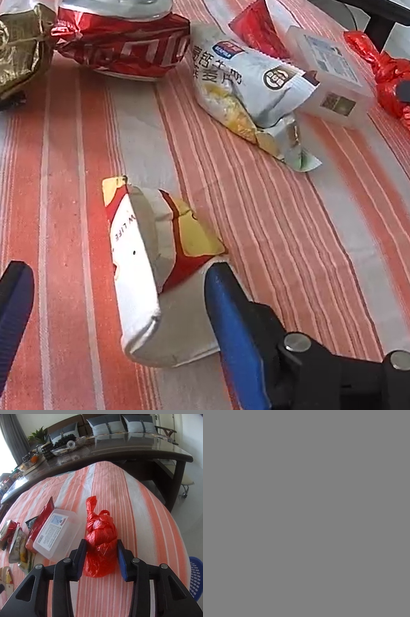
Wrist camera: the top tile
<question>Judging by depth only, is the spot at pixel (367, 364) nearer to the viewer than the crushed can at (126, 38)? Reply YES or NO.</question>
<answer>YES</answer>
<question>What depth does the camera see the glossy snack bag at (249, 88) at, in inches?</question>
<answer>7.7 in</answer>
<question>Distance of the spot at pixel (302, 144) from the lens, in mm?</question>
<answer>237 mm</answer>
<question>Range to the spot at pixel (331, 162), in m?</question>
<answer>0.236 m</answer>
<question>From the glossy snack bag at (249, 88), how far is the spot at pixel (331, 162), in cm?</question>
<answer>7.9 cm</answer>
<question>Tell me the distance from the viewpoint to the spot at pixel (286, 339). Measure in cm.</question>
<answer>8.4 cm</answer>
